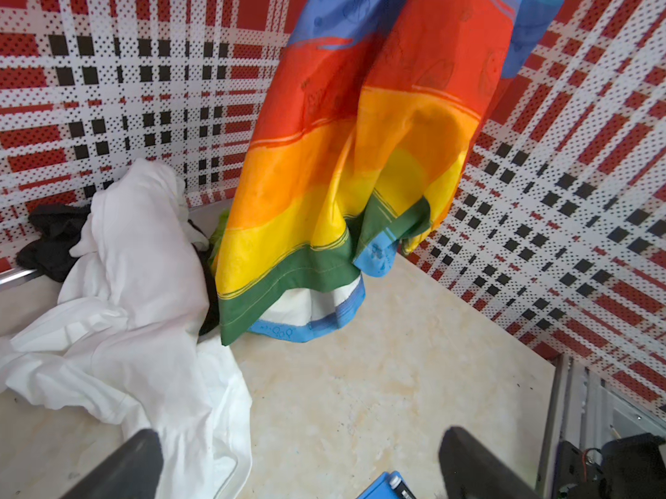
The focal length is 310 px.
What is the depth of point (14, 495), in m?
0.300
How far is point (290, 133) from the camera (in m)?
0.208
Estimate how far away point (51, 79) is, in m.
0.393
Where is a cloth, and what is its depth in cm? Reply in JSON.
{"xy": [387, 76], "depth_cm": 19.8}
